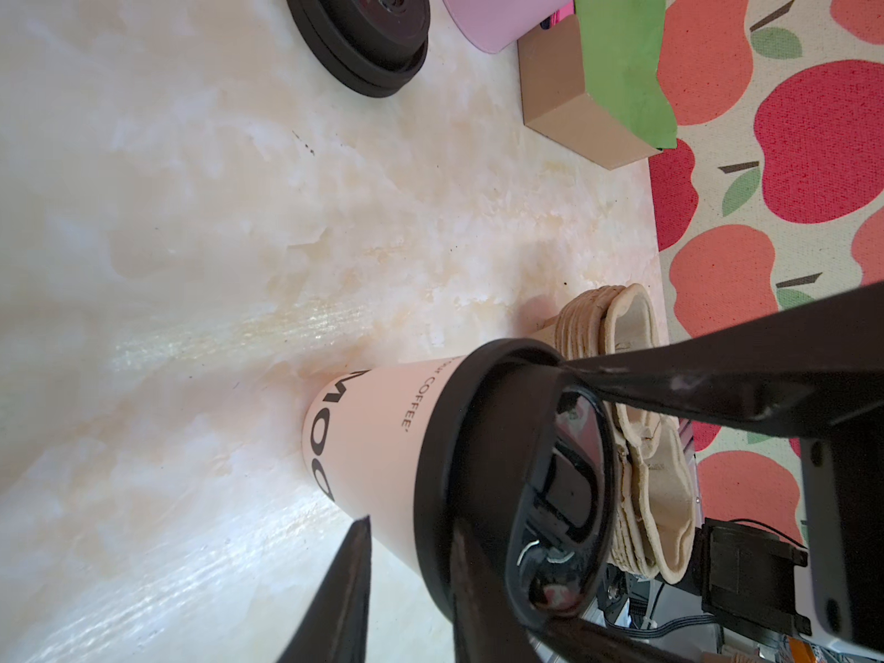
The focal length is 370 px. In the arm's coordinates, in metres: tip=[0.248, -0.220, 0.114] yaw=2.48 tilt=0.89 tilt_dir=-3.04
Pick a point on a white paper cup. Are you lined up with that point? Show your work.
White paper cup: pixel (374, 436)
Spot straight below the gripper: (262, 459)
Error right in the picture ≈ 0.013 m
Error up in the picture ≈ 0.018 m
Picture right, in the arm's axes = (cos(yaw), sin(yaw)) = (cos(2.48), sin(2.48)) = (-0.789, 0.614)
Picture up, in the arm's axes = (-sin(yaw), cos(yaw)) = (-0.614, -0.789)
Move = error right × picture right + error up × picture up = 0.013 × (-0.789, 0.614) + 0.018 × (-0.614, -0.789) = (-0.021, -0.006) m
New position = tip + move = (0.248, -0.220) + (-0.021, -0.006) = (0.227, -0.226) m
Length of the move = √((-0.021)² + (-0.006)²) = 0.022 m
Lined up (within 0.02 m)? 0.022 ≥ 0.02, so no
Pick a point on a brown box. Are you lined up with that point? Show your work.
Brown box: pixel (569, 96)
Spot straight below the gripper: (262, 459)
Error right in the picture ≈ 0.229 m
Error up in the picture ≈ 0.249 m
Picture right, in the arm's axes = (cos(yaw), sin(yaw)) = (cos(2.48), sin(2.48)) = (-0.789, 0.614)
Picture up, in the arm's axes = (-sin(yaw), cos(yaw)) = (-0.614, -0.789)
Move = error right × picture right + error up × picture up = 0.229 × (-0.789, 0.614) + 0.249 × (-0.614, -0.789) = (-0.334, -0.056) m
New position = tip + move = (0.248, -0.220) + (-0.334, -0.056) = (-0.086, -0.276) m
Length of the move = √((-0.334)² + (-0.056)²) = 0.339 m
Lined up (within 0.02 m)? 0.339 ≥ 0.02, so no
